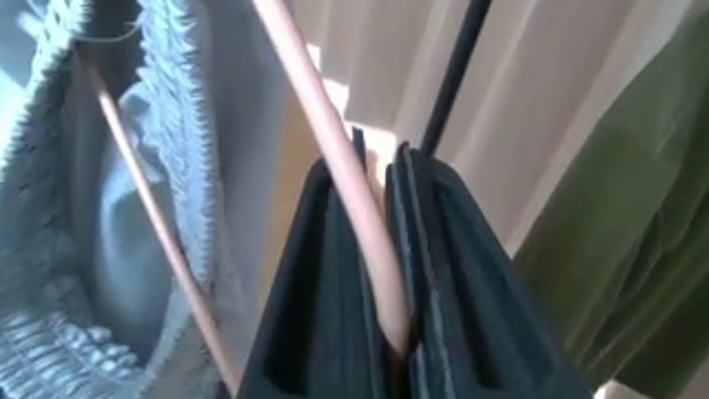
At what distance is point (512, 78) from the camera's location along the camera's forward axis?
0.98 metres

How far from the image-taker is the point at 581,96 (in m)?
0.92

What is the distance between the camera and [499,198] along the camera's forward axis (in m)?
1.13

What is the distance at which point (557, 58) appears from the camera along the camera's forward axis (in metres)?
0.92
